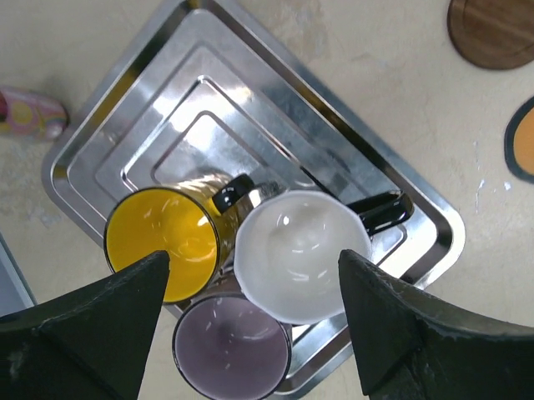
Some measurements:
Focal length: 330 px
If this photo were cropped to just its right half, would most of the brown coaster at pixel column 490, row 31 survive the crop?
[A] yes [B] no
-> A
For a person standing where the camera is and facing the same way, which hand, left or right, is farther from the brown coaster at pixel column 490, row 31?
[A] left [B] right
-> A
